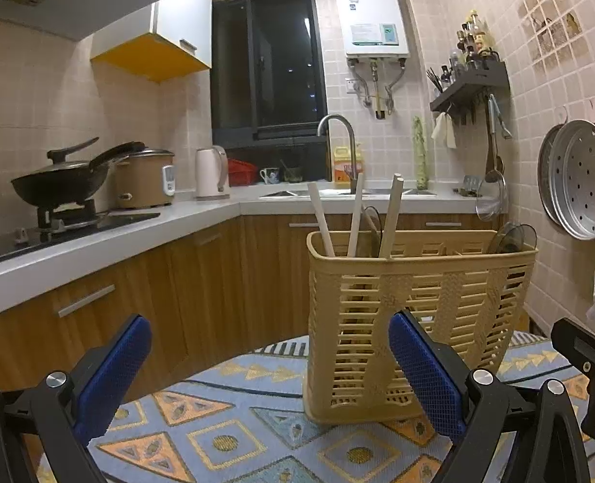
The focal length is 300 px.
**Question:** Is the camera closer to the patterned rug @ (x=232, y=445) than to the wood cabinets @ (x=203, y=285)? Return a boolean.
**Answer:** True

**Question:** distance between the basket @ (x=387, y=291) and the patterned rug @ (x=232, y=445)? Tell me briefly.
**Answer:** ~164 millimeters

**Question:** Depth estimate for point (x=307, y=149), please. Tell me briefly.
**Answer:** Around 1661 millimeters.

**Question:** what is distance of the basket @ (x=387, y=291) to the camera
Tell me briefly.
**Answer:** The depth is 185 millimeters.

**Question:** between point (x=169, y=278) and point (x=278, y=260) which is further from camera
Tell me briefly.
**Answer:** Point (x=278, y=260) is farther.

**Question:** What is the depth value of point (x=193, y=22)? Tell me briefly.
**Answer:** Roughly 1082 millimeters from the viewpoint.

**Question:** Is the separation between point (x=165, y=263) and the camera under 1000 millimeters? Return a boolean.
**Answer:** True

